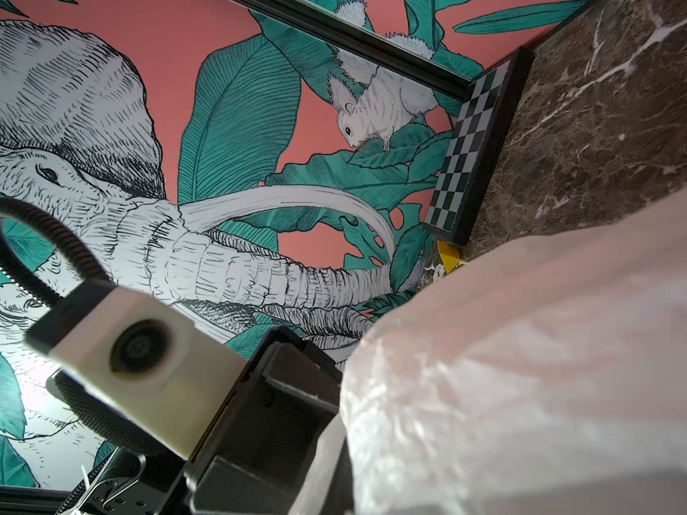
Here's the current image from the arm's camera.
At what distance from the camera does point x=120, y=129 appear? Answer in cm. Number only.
57.0
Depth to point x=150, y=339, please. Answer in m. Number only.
0.120
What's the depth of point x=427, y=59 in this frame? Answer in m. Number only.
0.589
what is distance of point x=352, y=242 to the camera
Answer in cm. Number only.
64.3
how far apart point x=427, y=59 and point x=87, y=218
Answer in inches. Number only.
28.3
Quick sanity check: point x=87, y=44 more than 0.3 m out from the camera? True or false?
True
